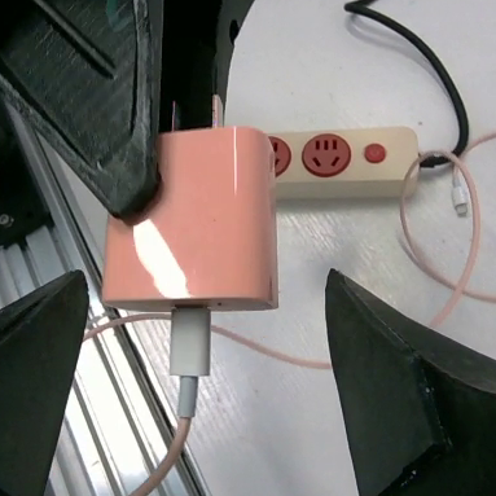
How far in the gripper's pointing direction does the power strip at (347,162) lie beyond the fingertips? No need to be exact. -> The forward offset of the power strip at (347,162) from the gripper's fingertips along the gripper's pointing direction is 20 centimeters.
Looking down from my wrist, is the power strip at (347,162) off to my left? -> no
